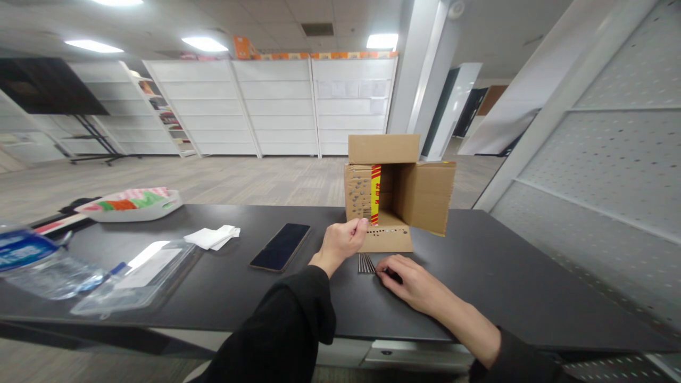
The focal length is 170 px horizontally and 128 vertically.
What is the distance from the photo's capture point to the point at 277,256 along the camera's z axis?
367 mm

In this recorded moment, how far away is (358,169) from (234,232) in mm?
394

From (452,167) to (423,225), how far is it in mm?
172

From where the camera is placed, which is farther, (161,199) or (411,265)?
(161,199)

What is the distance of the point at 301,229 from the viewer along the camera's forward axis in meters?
0.45

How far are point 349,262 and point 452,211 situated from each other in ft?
1.55

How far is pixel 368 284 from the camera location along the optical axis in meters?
0.32

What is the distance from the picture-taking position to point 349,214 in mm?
407

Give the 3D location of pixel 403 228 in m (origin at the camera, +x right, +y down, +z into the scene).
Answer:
(0.156, 0.112, 0.412)

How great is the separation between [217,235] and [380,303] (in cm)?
42.1

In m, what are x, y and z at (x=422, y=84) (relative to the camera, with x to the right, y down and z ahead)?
(1.161, -2.058, 2.362)

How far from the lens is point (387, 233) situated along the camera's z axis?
404mm

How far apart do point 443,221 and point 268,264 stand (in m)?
0.38

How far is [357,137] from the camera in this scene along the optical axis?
346mm

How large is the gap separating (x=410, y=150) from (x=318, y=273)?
35.4 centimetres

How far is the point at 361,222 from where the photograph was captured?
0.32 meters

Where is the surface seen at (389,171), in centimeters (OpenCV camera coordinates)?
(15.5, -9.6, 52.2)

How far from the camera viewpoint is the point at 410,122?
8.891 ft

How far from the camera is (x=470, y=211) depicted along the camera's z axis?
1.874 ft
